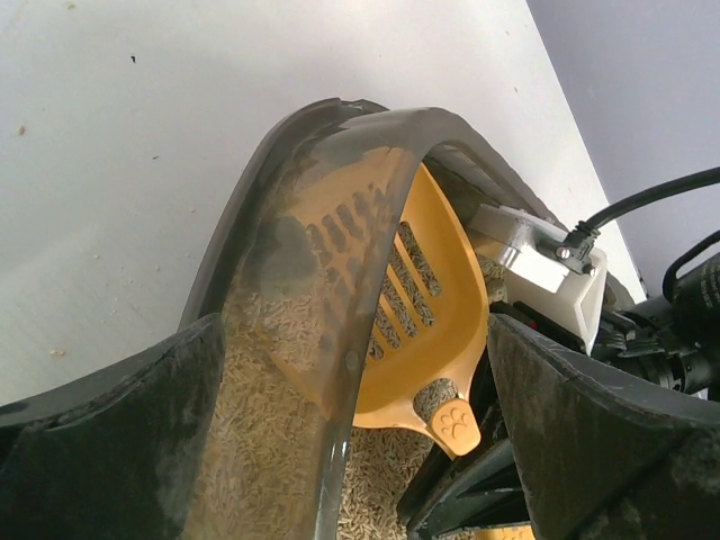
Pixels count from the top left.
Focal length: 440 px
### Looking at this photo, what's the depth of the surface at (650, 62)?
Looks like 50.3 cm.

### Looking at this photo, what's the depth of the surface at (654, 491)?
Looks like 6.6 cm.

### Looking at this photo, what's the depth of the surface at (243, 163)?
Looks like 23.2 cm.

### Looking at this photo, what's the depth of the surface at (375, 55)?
Looks like 30.4 cm.

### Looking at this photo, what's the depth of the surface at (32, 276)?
Looks like 17.0 cm.

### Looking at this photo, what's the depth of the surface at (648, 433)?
Looks like 6.6 cm.

